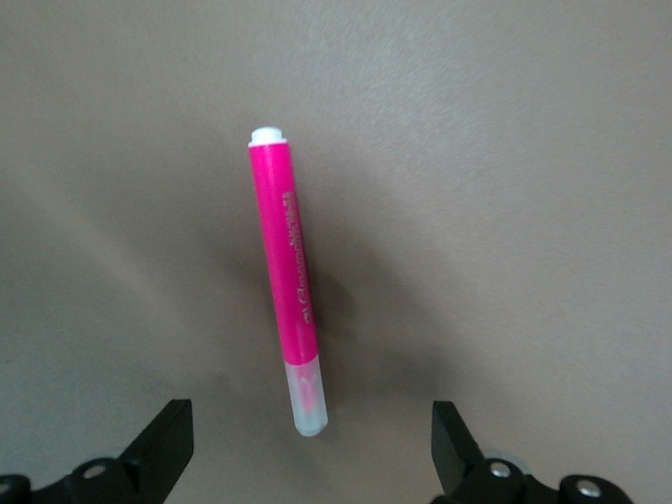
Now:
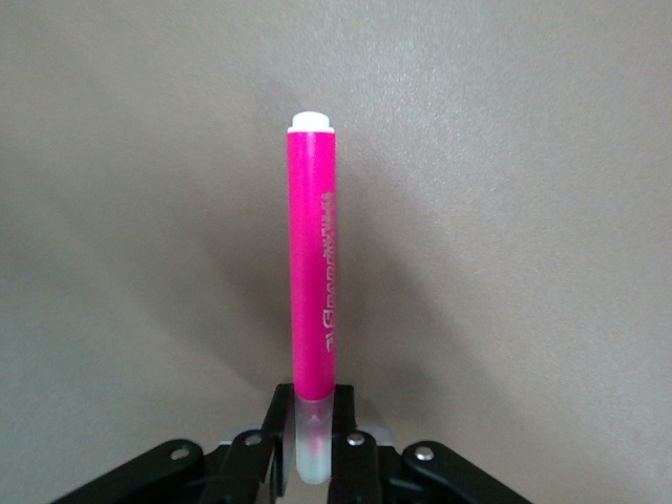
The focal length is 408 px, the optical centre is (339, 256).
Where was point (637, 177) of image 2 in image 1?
[600, 158]
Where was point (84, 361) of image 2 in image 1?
[112, 358]
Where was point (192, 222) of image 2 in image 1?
[202, 225]
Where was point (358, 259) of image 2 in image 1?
[354, 249]
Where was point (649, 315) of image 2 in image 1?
[620, 281]
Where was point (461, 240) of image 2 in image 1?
[446, 225]
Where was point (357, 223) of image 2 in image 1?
[351, 216]
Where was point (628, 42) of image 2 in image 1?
[582, 37]
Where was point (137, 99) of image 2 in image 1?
[144, 117]
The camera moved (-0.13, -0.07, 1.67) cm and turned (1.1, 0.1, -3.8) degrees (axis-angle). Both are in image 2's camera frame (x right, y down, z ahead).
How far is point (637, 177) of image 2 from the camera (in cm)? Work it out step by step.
In image 1: (600, 158)
Lens distortion: small
Corrected for the turn = (600, 158) rotated by (-1.1, -0.1, 3.8) degrees = (604, 184)
Shift in x = 604 − 637 = -33 px
Pixels from centre = 604 − 339 = 265 px
Depth = (focal length × move right − pixels from centre × move ahead) / shift = (408 × (-0.13) − 265 × 1.67) / (-33) = (-53.04 − 442.55) / (-33) = -495.59 / (-33) = 15.0 cm
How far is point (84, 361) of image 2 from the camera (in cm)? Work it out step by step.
In image 1: (112, 358)
Lens distortion: small
Corrected for the turn = (112, 358) rotated by (-1.1, -0.1, 3.8) degrees = (103, 351)
Shift in x = 103 − 84 = 19 px
Pixels from centre = 103 − 339 = -236 px
Depth = (focal length × move right − pixels from centre × move ahead) / shift = (408 × (-0.13) − (-236) × 1.67) / 19 = (-53.04 − (-394.12)) / 19 = 341.08 / 19 = 18.0 cm
